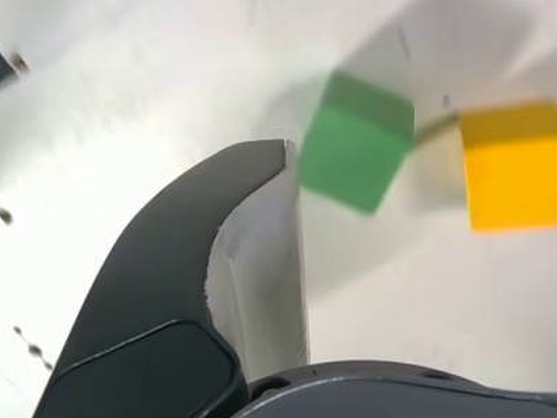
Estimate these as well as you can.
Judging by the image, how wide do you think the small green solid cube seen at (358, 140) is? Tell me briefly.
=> Close to 0.040 meters.
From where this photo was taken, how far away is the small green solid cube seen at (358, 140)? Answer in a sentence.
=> The depth is 0.218 meters.
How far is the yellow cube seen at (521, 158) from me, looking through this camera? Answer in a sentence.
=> The camera is 0.205 meters from the yellow cube seen at (521, 158).
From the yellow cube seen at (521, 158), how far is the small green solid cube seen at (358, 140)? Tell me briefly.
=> About 0.062 meters apart.
